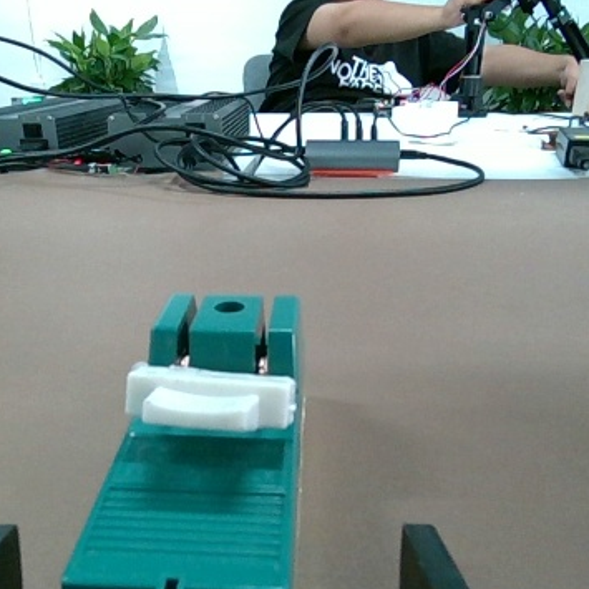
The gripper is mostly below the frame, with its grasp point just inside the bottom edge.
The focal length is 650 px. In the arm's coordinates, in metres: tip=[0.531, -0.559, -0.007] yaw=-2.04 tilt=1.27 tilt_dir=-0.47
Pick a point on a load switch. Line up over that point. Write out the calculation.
Load switch: pixel (196, 511)
Going straight down, the gripper lands at: (224, 562)
Offset right in the picture ≈ -0.003 m
Offset up in the picture ≈ -0.017 m (as if seen from straight overhead; perspective puts the point's pixel above the landing spot)
Picture right, in the arm's axes = (cos(yaw), sin(yaw)) = (cos(-2.04), sin(-2.04)) = (-0.452, -0.892)
Picture up, in the arm's axes = (-sin(yaw), cos(yaw)) = (0.892, -0.452)
Move = offset right × picture right + offset up × picture up = -0.003 × (-0.452, -0.892) + (-0.017) × (0.892, -0.452) = (-0.014, 0.010) m
New position = tip + move = (0.531, -0.559) + (-0.014, 0.010) = (0.517, -0.549) m
Distance to move = √((-0.014)² + 0.010²) = 0.017 m
Lined up before the move (within 0.02 m)? 0.017 < 0.02, so yes
